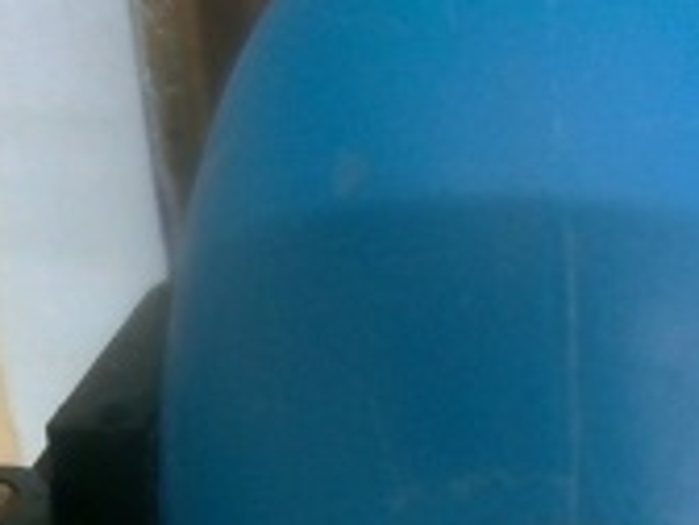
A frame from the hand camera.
Pixel x=180, y=356 — depth?
It's 7.3 centimeters away.

Pixel x=480, y=106 from the bottle at x=551, y=285, distance?
It comes to 1.4 centimeters.

How much distance separates the camera from the bottle at x=551, y=285?
Estimated at 6.3 centimeters.

Identify whichever of pixel x=27, y=439 and pixel x=459, y=247 lies farther from the camera.
The farther one is pixel x=27, y=439.

What is the depth value of pixel x=272, y=256?
About 6.9 centimeters.

